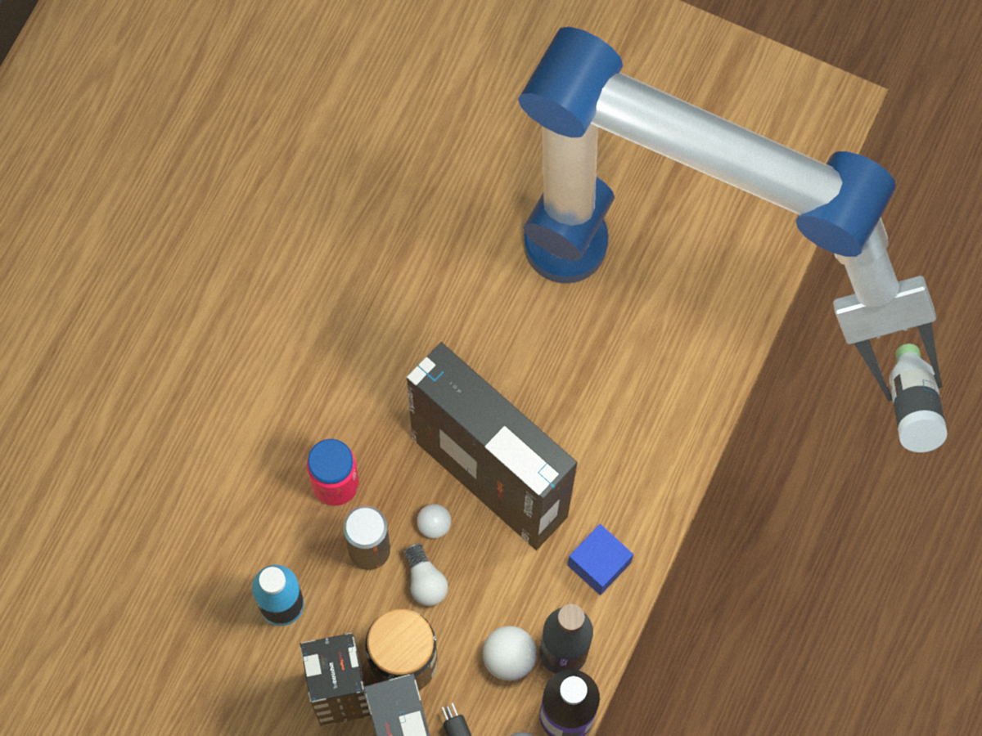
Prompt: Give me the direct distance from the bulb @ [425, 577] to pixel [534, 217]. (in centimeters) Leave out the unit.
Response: 47

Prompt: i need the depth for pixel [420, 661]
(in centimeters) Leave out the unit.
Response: 276

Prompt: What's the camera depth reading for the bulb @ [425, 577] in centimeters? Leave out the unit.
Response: 289

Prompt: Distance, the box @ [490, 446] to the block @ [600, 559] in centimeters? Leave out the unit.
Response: 28

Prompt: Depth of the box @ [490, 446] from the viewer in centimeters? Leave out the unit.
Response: 270

